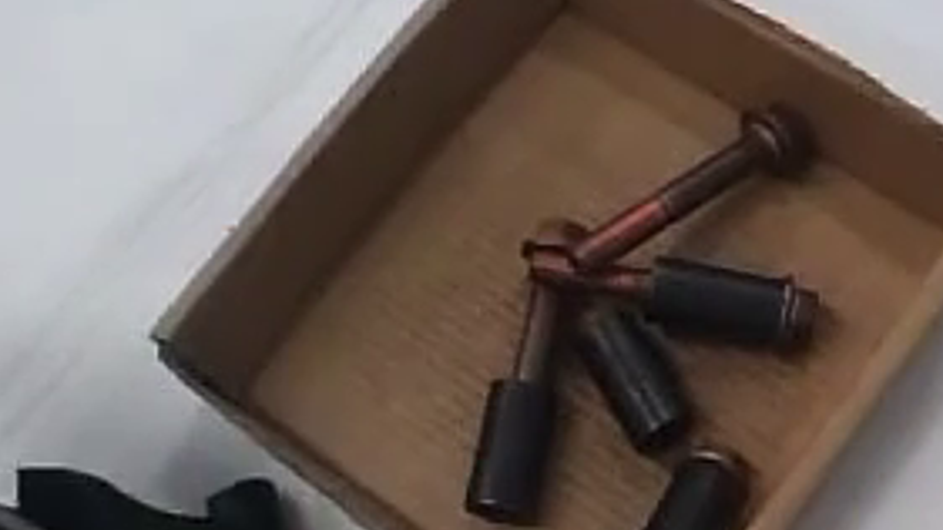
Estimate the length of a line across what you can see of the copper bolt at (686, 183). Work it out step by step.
True size ~ 6.5 cm
Edge pixels: (588, 232), (808, 124)
Size in pixels = sqrt((808 - 588)**2 + (232 - 124)**2) = 245 px
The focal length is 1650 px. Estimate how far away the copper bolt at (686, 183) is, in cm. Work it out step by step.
Distance from the camera = focal length * true size / size in pixels = 1650 * 6.5 / 245 = 43.8 cm
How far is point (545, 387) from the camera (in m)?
0.414
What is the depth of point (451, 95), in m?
0.448
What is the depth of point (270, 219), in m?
0.413
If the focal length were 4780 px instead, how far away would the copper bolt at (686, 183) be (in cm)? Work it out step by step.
Distance from the camera = focal length * true size / size in pixels = 4780 * 6.5 / 245 = 126.8 cm
